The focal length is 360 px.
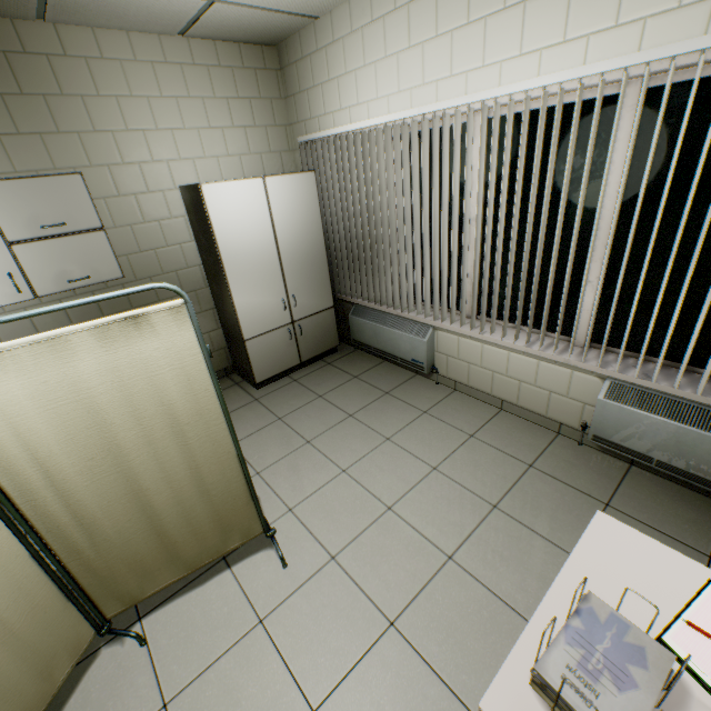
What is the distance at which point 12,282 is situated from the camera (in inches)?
100

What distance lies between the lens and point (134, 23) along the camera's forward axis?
2.82 meters

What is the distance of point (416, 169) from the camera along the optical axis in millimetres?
2934

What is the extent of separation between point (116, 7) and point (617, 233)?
12.5 ft

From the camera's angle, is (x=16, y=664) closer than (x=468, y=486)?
Yes

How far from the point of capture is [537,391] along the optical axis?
2953 millimetres

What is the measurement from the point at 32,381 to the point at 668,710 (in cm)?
217

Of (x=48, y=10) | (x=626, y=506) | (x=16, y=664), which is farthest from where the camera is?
(x=48, y=10)

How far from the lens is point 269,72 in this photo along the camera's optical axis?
12.3 ft

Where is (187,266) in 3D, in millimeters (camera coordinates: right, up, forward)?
(-1781, 946, 3762)

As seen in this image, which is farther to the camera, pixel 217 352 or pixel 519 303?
pixel 217 352

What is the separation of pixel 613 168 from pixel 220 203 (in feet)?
9.67

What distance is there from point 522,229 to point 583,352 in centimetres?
103

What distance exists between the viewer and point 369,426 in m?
3.27

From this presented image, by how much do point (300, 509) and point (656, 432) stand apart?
241cm

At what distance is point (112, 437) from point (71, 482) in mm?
246

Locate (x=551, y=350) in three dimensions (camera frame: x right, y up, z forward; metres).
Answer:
(1.48, 0.04, 2.68)

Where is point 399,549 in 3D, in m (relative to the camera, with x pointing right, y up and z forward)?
(0.27, -1.20, 2.20)

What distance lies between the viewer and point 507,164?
2402 mm

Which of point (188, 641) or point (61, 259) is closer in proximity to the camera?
point (188, 641)

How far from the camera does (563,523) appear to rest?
88.0 inches

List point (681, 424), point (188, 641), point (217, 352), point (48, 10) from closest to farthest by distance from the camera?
point (188, 641) → point (681, 424) → point (48, 10) → point (217, 352)

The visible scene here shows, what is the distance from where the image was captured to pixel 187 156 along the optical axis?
3.47 meters
